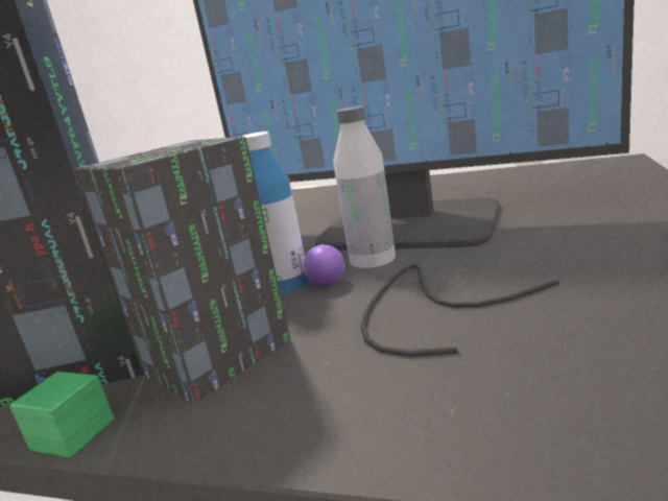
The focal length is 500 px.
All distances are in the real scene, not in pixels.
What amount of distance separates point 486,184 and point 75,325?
0.630m

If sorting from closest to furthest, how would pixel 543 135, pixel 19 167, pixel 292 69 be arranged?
pixel 19 167 < pixel 543 135 < pixel 292 69

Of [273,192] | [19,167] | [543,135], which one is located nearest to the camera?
[19,167]

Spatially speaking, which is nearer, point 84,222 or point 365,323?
point 84,222

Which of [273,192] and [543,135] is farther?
[543,135]

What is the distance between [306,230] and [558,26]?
39.9 cm

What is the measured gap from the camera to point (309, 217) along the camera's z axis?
30.96 inches

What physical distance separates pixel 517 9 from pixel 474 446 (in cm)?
45.4

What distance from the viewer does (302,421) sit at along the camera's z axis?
321mm

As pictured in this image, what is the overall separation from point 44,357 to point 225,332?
0.492 ft

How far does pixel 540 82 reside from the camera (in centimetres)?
54.1

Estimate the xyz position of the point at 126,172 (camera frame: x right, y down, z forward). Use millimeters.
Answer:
(-126, -47, 304)

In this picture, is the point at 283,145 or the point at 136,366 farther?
the point at 283,145

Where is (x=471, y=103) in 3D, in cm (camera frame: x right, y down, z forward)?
(15.8, -16.9, 57.5)

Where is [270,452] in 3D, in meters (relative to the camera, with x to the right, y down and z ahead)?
(-0.038, 0.121, 0.298)

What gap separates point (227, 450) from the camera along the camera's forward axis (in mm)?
306

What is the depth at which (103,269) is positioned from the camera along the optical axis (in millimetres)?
376

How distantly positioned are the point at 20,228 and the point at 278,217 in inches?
8.61

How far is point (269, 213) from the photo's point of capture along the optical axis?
491 mm

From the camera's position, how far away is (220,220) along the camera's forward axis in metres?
0.358

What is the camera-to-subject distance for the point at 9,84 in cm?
32.9

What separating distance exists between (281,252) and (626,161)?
1.995 ft

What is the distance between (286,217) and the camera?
0.500 meters
